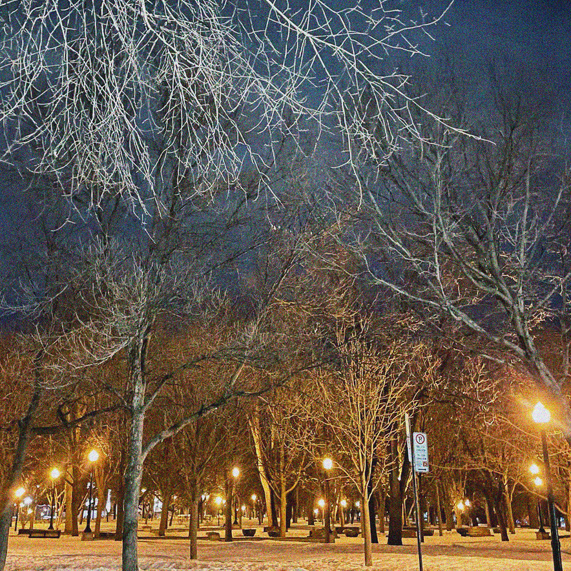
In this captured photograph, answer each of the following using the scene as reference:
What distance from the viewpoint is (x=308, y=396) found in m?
24.9

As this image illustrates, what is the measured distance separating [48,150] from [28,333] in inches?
506

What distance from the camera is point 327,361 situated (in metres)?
15.4

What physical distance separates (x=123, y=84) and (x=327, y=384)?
1950cm

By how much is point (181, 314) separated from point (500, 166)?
7662 millimetres

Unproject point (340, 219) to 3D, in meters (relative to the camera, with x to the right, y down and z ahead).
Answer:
(1.30, -1.57, 15.48)

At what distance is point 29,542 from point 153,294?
75.6ft

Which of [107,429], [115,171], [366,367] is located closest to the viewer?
[115,171]

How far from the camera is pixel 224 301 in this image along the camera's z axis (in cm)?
1566

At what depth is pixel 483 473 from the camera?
4539 cm

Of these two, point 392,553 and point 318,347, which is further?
point 392,553

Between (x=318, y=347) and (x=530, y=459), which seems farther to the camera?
(x=530, y=459)

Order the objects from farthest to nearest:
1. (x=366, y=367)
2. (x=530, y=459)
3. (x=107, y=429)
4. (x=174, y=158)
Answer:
(x=107, y=429) > (x=530, y=459) > (x=366, y=367) > (x=174, y=158)

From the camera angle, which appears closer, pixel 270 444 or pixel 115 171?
pixel 115 171

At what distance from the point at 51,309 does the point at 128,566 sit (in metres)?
6.29

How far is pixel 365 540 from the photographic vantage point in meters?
18.1

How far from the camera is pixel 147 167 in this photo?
4.39 meters

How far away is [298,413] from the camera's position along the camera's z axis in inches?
1024

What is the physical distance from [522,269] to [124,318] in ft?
25.1

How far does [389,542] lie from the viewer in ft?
92.1

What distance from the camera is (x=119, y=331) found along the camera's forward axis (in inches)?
509

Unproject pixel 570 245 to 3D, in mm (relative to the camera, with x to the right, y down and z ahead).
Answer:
(5984, -854, 14007)

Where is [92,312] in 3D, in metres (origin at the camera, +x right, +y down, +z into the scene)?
(-4.65, 0.65, 15.50)
